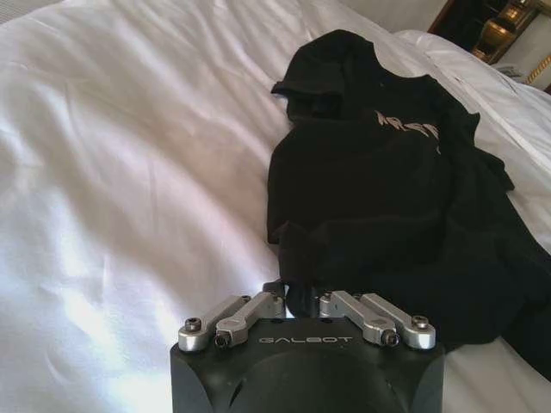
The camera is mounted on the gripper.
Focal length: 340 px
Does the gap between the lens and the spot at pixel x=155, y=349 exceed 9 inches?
Nope
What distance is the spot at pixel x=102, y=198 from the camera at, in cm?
~20.7 centimeters
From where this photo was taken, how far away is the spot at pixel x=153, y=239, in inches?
~8.1 inches
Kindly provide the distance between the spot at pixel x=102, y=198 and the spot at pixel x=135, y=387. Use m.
~0.112 meters
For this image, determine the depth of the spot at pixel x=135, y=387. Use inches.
~6.1 inches
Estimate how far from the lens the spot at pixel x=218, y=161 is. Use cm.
~29.6 centimeters
